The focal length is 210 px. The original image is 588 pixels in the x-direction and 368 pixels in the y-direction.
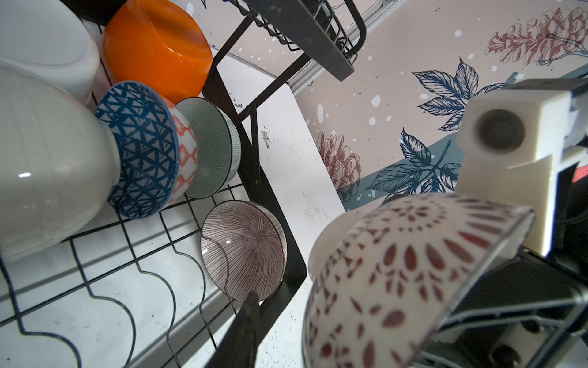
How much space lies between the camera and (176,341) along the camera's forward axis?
213 millimetres

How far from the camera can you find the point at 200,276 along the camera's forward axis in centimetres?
25.8

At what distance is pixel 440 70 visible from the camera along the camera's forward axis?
59.2 cm

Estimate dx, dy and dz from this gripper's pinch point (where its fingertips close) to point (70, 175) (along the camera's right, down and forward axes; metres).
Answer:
(-0.130, -0.053, 0.027)

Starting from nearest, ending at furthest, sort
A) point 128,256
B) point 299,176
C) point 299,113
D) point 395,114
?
point 128,256, point 299,176, point 395,114, point 299,113

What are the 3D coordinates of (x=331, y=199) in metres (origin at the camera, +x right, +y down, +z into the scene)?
(0.125, 0.062, 0.669)

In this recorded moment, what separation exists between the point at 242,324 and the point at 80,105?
6.82 inches

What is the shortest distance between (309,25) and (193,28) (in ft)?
0.75

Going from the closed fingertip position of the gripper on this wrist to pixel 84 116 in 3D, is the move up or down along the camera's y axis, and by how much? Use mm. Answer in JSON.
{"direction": "up", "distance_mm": 89}

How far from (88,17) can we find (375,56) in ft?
2.29

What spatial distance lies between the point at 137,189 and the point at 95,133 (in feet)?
0.32

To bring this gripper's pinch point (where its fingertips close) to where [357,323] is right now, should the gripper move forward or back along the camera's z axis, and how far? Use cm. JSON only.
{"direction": "back", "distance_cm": 3.3}

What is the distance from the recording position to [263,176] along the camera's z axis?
329mm

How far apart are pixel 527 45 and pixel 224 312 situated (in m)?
0.84

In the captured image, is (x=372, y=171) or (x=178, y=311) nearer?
(x=178, y=311)

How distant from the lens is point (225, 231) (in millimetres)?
270

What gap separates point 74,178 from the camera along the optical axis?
123mm

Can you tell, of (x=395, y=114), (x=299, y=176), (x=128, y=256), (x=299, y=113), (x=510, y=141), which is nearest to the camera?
(x=510, y=141)

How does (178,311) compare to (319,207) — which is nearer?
(178,311)

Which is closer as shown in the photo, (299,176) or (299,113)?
(299,176)

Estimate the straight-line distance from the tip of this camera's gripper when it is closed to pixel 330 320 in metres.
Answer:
0.03

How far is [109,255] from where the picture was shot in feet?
0.65

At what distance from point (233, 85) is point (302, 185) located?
0.937 feet

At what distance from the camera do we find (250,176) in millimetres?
339

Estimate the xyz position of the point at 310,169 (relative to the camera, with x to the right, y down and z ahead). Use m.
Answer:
(0.053, -0.028, 0.630)

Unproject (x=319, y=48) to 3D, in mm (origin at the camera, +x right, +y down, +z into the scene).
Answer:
(20, -92, 155)

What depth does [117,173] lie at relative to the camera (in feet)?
0.53
